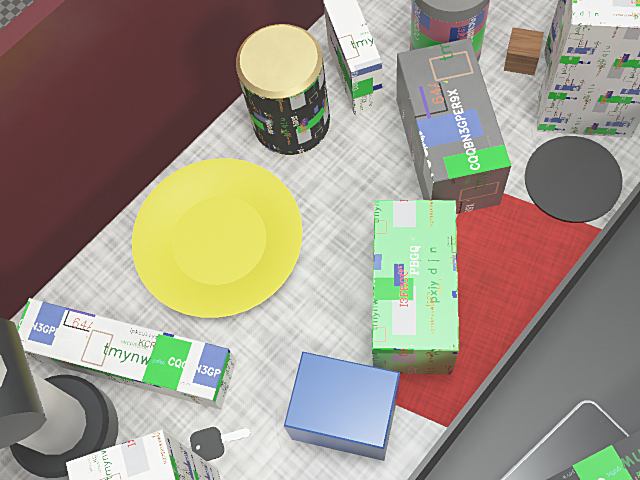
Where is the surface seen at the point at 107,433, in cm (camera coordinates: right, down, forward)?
(-17.2, 15.7, 69.9)

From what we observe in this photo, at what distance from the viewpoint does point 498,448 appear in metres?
0.698

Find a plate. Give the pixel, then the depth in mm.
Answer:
(217,237), 785 mm

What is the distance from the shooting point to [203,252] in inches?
30.74

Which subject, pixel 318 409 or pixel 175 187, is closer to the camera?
pixel 318 409

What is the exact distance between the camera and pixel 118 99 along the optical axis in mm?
852

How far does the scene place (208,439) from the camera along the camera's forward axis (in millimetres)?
718

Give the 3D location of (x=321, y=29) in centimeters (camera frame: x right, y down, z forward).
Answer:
(0.2, -21.2, 86.8)

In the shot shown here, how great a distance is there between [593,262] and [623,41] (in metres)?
0.193

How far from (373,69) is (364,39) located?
0.029m

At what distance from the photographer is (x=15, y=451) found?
0.694 m

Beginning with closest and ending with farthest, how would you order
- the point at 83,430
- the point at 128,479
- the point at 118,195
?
the point at 128,479 → the point at 83,430 → the point at 118,195

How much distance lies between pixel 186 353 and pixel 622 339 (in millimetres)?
364

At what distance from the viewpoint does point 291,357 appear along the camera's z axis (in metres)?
0.742

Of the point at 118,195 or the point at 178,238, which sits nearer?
the point at 178,238

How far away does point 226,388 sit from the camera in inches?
28.72

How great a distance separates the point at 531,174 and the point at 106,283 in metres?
0.398

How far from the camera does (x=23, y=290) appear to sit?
3.064ft
